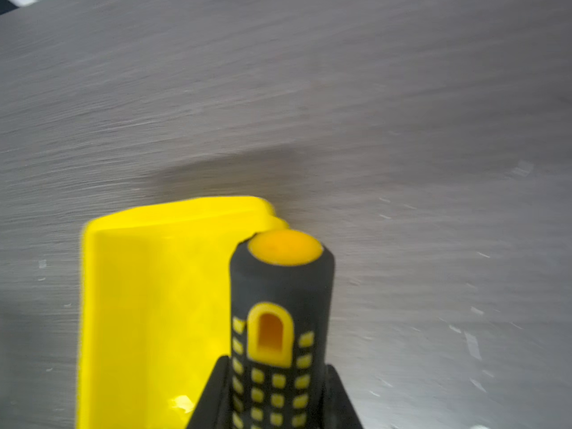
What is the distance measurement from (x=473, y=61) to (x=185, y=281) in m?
0.328

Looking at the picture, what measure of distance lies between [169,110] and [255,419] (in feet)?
1.142

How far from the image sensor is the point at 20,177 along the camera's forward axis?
0.430 m

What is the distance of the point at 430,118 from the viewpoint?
254 mm

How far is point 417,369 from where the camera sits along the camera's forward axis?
243 millimetres

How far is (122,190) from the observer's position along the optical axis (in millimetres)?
365

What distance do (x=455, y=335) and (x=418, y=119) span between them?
0.552ft

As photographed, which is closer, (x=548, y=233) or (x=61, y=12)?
(x=548, y=233)

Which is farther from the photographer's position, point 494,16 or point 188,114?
point 188,114

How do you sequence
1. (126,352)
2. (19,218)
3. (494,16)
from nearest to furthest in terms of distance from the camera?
(494,16) < (126,352) < (19,218)

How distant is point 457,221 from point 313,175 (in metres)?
0.128

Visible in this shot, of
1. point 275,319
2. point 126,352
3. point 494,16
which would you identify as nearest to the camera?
point 275,319

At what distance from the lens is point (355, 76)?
0.280m

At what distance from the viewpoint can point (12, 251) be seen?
421 millimetres

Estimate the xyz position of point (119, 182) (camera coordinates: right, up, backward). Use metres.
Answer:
(-0.200, 0.037, -0.367)

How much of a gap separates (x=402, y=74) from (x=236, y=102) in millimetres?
169

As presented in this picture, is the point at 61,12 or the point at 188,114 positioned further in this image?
the point at 61,12

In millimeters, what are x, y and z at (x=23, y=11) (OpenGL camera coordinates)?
(-411, 299, -469)

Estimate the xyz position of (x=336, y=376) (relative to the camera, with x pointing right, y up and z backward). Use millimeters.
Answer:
(13, -40, -81)

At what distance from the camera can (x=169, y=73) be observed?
359 millimetres

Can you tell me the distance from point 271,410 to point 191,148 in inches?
12.02

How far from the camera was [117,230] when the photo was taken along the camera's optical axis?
0.882 ft

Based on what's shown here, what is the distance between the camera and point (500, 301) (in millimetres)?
227
